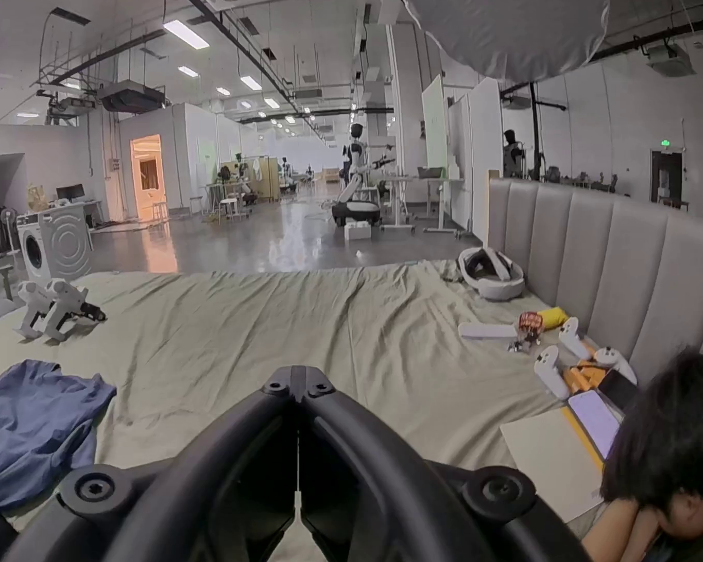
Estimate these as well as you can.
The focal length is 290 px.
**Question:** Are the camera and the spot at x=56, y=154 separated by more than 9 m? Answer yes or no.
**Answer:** no

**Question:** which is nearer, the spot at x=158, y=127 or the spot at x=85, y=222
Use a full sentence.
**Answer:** From the camera's viewpoint, the closer of the spot at x=158, y=127 and the spot at x=85, y=222 is the spot at x=85, y=222.

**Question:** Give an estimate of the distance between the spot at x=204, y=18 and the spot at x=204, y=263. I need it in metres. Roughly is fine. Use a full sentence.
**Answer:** Taking depth into account, the spot at x=204, y=18 and the spot at x=204, y=263 are 4.0 m apart.

